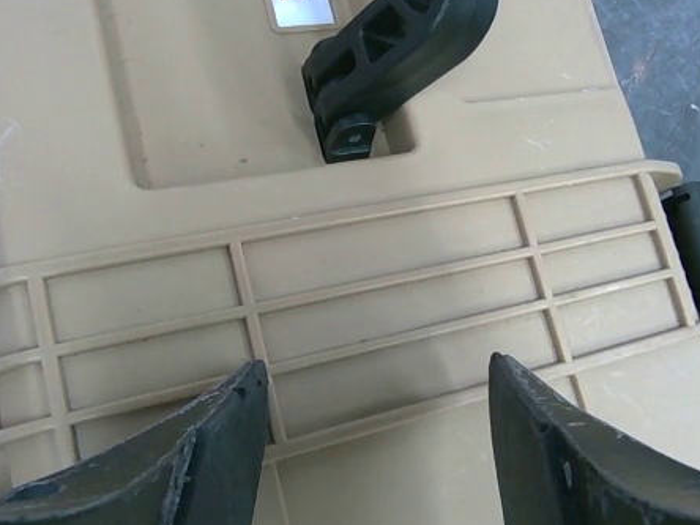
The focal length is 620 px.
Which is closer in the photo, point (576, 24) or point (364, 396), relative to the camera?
point (364, 396)

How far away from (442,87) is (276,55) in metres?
0.052

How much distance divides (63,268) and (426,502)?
107 millimetres

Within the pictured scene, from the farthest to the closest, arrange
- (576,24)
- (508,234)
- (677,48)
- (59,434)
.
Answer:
(677,48), (576,24), (508,234), (59,434)

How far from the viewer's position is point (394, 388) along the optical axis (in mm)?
161

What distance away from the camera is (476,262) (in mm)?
174

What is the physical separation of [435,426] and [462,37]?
0.327 feet

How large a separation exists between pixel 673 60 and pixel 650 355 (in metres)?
0.420

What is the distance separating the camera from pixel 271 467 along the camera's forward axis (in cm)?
14.9

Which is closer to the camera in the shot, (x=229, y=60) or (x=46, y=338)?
(x=46, y=338)

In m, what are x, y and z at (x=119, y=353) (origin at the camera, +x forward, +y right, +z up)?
(0.147, -0.054, -0.022)

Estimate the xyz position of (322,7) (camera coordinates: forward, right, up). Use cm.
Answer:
(20.5, -0.9, 8.3)

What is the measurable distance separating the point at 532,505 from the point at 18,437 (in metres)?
0.111

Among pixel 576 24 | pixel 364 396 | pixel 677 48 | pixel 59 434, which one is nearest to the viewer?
pixel 59 434

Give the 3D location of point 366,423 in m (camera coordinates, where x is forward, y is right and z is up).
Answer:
(0.156, 0.004, -0.041)

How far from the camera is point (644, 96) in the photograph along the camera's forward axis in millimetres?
491

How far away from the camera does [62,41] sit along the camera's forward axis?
167mm

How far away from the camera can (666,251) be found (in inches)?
7.52

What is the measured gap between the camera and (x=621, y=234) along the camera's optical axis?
7.42 inches

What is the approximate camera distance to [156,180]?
17.3 centimetres

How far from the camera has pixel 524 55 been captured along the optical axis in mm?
200

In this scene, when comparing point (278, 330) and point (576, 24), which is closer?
point (278, 330)

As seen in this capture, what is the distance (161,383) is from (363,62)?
98 mm
